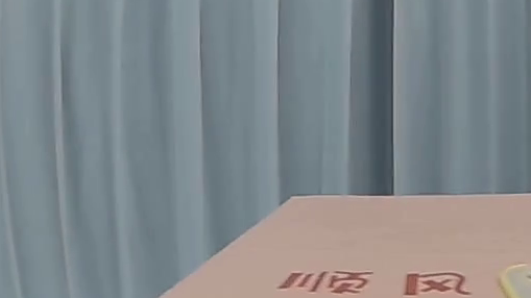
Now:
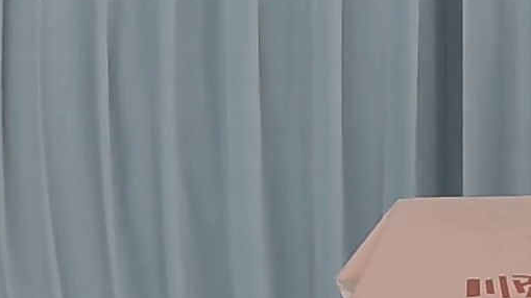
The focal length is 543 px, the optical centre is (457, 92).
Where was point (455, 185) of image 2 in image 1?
[386, 184]
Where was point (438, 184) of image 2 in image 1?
[372, 183]
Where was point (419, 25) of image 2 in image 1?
[353, 25]
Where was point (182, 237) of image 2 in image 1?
[130, 230]
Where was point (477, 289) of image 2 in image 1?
[295, 279]
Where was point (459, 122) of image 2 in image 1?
[393, 121]
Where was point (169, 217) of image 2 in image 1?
[118, 211]
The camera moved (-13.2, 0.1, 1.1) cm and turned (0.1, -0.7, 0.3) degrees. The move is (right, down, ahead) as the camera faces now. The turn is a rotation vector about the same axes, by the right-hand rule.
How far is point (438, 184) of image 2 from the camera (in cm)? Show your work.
Match in image 1: (372, 183)
Lens distortion: small
Without the rotation = (372, 183) rotated by (-0.1, 0.7, -0.3) degrees = (379, 184)
Shift in x = 379 - 438 = -59 px
Pixels from centre = 379 - 457 = -78 px
Depth = (focal length · move right - pixels from centre · move ahead) / shift = (543 · (-13.2) - (-78) · 1.1) / (-59) = (-7167.6 - (-85.8)) / (-59) = -7081.8 / (-59) = 120.0 cm
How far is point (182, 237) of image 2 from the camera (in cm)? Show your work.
Match in image 1: (130, 230)
Lens distortion: too large to triangulate
Depth ≈ 119.7 cm
